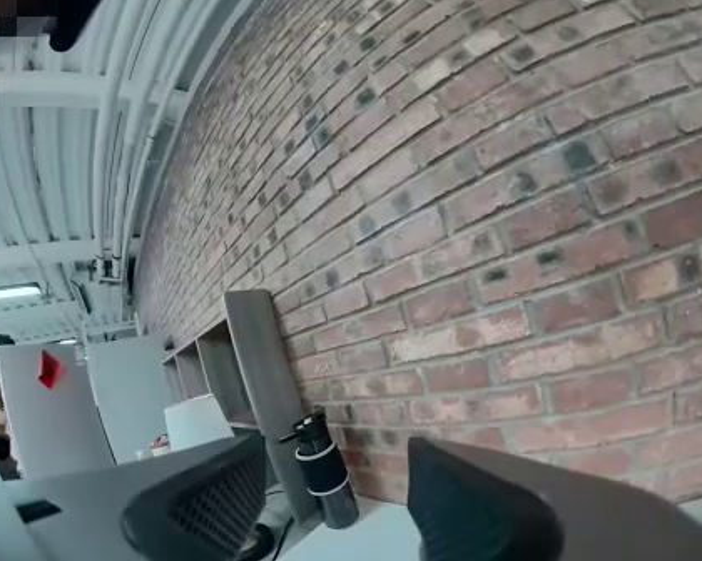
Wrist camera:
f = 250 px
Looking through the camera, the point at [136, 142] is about 1.13 metres away.
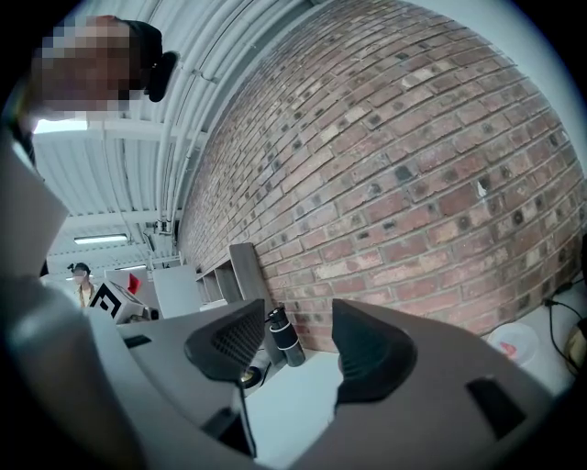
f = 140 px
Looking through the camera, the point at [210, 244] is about 1.17 metres away.
